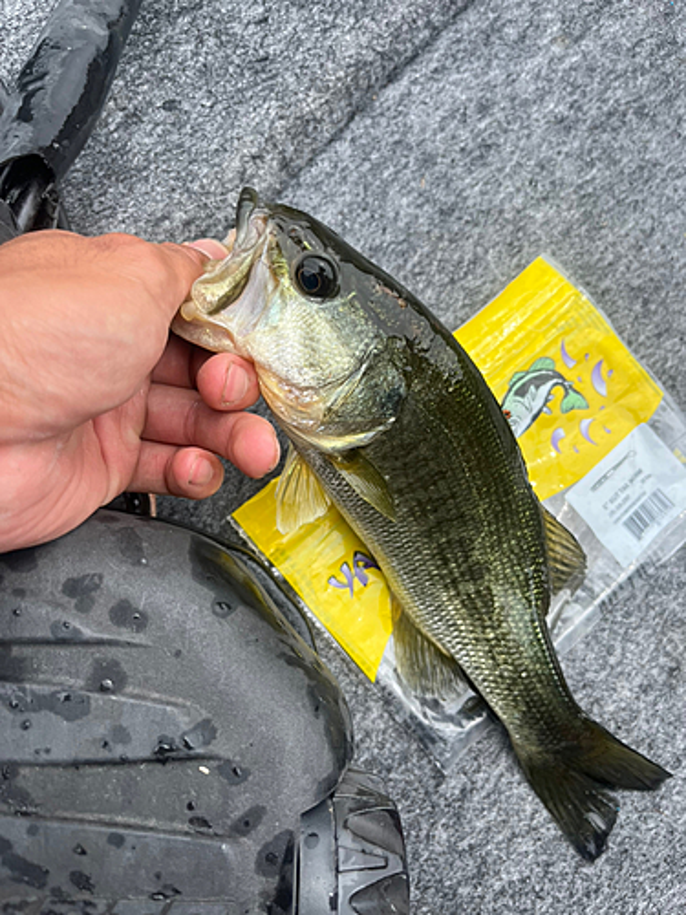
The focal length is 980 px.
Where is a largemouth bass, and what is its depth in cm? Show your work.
Position in the image: (416, 491)
Edge pixels: (240, 200), (613, 820)
Span in pixels = √((613 - 240)² + (820 - 200)²) = 724 px
Physical span ≈ 23.0 cm
Depth = focal length × physical span / span in pixels = 980 × 23.0 / 724 = 31.1 cm
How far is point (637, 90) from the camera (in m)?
0.41
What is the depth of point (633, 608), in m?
0.39
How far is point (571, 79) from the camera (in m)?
0.40
